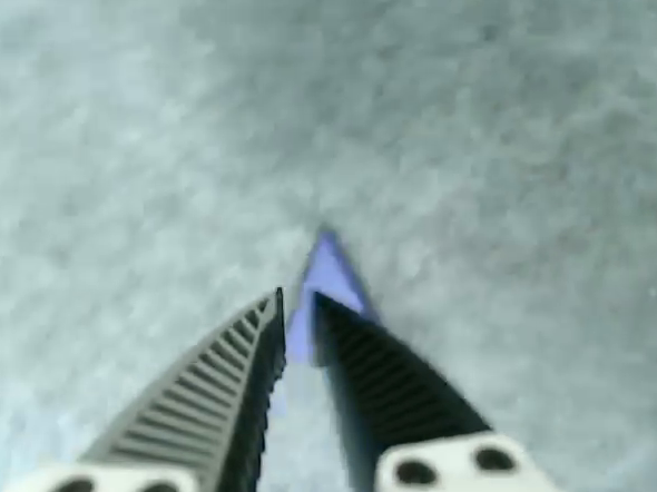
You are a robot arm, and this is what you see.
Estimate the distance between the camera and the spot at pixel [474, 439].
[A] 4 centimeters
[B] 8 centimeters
[B]
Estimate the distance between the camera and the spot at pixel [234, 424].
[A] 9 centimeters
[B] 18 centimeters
[A]
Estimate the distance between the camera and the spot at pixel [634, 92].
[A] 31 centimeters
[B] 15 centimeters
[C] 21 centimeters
[B]
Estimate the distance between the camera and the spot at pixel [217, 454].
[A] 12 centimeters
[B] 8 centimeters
[B]
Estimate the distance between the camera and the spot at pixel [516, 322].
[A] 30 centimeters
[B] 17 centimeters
[B]
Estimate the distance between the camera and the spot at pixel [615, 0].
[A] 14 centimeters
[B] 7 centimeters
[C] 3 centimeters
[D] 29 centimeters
[A]
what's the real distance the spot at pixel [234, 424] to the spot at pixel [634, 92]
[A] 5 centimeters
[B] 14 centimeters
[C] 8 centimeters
[B]
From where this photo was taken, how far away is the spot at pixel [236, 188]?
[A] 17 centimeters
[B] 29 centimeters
[A]
